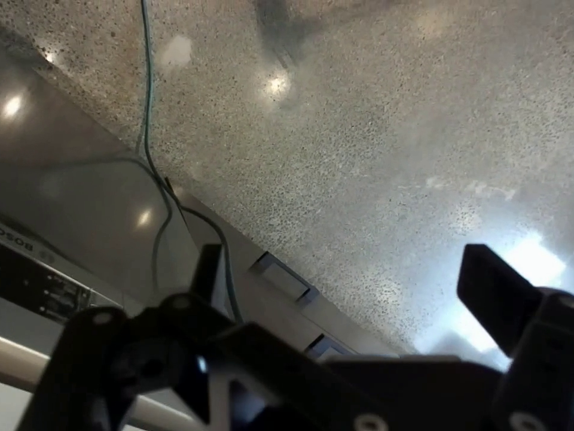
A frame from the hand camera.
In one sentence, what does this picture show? It shows a tilted view past a black gripper of a speckled, glossy floor beside metallic cabinet or appliance fronts, with a cable hanging across them.
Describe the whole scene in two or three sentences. A shiny, speckled grey floor fills the upper and right parts of the view, with bright light reflecting off it. Along the lower left are smooth metallic surfaces, and a dark greenish cable hangs down in front of them. Black gripper parts cover much of the bottom edge.
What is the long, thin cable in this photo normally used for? A cable like this is normally used to carry electrical power or signals.
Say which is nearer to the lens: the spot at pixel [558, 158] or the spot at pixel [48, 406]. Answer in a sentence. The spot at pixel [48, 406] is the nearer one.
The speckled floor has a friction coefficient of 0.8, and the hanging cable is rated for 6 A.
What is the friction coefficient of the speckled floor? The speckled floor has a friction coefficient of 0.8.
